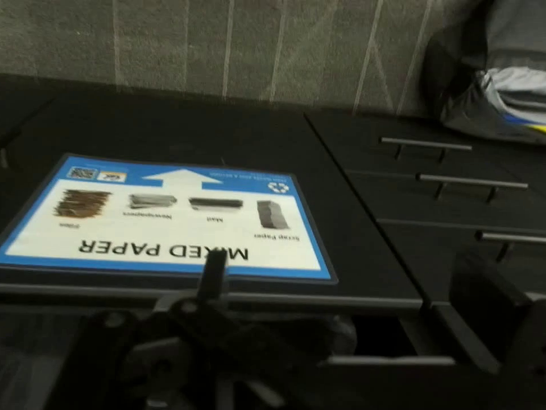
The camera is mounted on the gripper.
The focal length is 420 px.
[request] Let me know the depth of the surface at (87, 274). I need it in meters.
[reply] 0.330 meters.
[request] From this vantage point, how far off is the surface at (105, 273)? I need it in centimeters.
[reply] 33.5 centimeters.
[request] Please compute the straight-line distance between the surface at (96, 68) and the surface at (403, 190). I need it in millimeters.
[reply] 690 millimeters.
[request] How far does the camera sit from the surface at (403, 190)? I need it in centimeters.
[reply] 58.3 centimeters.
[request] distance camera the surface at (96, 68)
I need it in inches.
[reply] 34.8 inches.
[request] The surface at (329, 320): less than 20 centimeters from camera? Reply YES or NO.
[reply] NO.
